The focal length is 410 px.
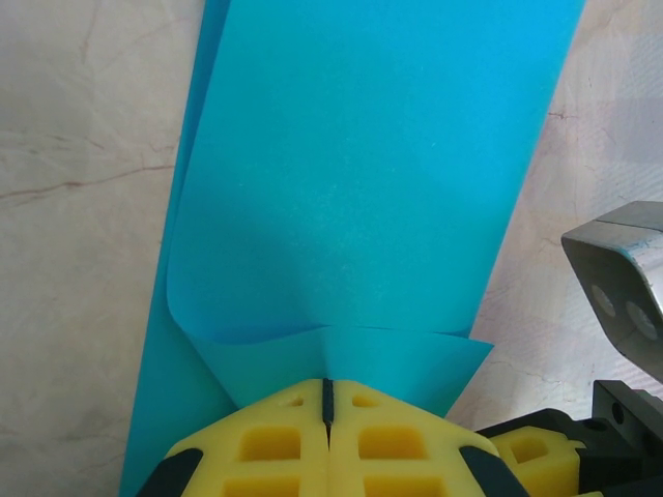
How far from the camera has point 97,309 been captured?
0.06m

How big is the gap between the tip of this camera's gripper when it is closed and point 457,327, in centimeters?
5.5

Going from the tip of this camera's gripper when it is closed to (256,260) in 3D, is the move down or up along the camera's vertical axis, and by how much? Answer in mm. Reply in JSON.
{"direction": "up", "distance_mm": 33}

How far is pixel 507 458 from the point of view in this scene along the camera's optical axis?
0.13 m

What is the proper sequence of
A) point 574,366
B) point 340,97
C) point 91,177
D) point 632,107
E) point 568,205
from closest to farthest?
1. point 91,177
2. point 340,97
3. point 568,205
4. point 632,107
5. point 574,366

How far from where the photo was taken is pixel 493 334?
146 mm

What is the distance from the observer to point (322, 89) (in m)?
0.08

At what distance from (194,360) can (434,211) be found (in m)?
0.07

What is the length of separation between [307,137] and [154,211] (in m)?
0.03

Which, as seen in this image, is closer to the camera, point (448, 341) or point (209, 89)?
point (209, 89)

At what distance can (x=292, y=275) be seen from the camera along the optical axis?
3.26 inches

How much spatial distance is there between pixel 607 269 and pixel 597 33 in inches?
3.80

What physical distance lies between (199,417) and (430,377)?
0.07 m

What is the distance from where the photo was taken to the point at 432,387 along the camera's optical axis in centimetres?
12.6

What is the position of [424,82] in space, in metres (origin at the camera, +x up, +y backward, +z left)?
(0.039, -0.094, -0.023)

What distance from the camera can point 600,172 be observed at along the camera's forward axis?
0.582 feet

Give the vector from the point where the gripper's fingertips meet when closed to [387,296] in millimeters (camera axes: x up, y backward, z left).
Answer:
(23, -10, -15)

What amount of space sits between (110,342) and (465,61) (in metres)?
0.10

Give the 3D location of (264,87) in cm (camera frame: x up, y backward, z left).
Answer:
(2.8, -6.9, 1.0)

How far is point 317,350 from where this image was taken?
0.299 feet

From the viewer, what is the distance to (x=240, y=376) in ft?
0.26

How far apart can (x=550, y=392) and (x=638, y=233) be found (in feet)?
0.46

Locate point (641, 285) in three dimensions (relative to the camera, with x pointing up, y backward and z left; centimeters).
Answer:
(-0.8, -9.0, -7.1)

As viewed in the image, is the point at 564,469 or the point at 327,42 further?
the point at 564,469

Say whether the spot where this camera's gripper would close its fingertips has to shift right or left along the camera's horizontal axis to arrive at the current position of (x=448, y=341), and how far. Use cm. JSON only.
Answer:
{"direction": "right", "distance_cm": 3.7}

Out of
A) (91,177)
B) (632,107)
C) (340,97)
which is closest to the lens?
(91,177)
